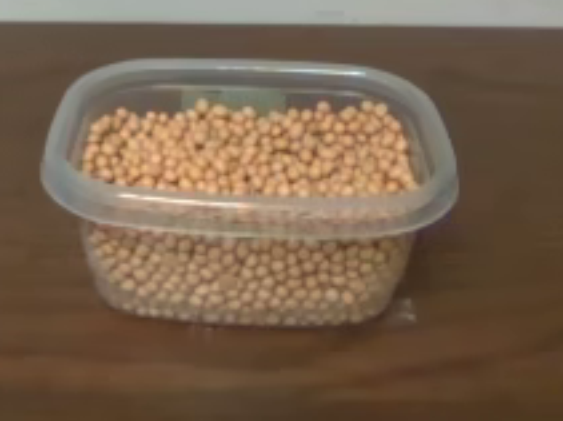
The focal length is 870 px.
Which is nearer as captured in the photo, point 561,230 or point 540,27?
point 561,230

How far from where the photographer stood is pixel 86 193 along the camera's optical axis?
0.309 m

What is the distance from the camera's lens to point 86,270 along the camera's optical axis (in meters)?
0.383

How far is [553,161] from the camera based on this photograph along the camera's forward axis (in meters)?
0.486

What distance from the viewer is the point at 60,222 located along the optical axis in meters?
0.409

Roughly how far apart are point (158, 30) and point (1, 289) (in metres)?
0.283

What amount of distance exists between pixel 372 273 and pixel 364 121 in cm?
8.1

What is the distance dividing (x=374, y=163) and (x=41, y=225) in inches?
6.31

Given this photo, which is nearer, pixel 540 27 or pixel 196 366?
pixel 196 366

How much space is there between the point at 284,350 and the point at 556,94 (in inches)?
11.50

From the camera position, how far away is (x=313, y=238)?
0.308 metres

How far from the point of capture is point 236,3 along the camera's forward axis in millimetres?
605

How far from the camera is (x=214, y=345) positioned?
1.156ft

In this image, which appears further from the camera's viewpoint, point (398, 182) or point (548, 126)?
point (548, 126)

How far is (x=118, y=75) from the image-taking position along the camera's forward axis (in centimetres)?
38.3

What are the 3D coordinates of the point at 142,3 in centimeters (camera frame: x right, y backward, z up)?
(-9.9, -59.8, 14.6)

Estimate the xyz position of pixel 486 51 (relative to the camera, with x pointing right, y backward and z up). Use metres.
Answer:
(0.137, -0.598, 0.108)

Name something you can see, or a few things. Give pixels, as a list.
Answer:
- clear plastic tub (252, 193)
